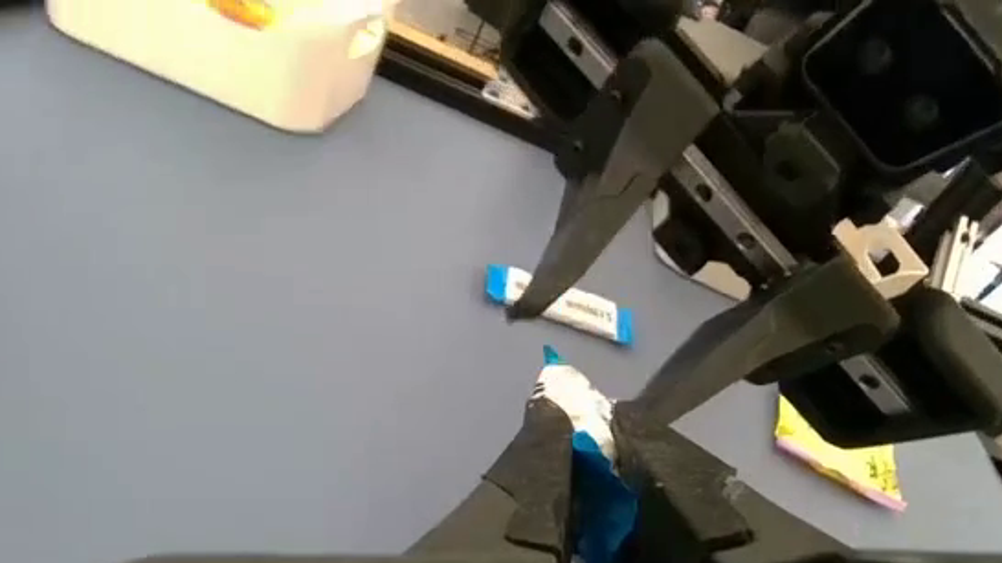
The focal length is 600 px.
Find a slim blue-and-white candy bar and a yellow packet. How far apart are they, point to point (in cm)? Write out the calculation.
Slim blue-and-white candy bar: pixel (584, 310), depth: about 35.3 cm
Yellow packet: pixel (861, 468), depth: about 33.9 cm
Gap across the image: about 18.2 cm
Depth gap = 35.3 - 33.9 = 1.4 cm
Distance = sqrt(gap across the image^2 + depth gap^2) = sqrt(18.2^2 + 1.4^2) = 18.3 cm
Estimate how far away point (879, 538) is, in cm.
31.5
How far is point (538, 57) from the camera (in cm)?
19.3
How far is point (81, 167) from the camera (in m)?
0.290
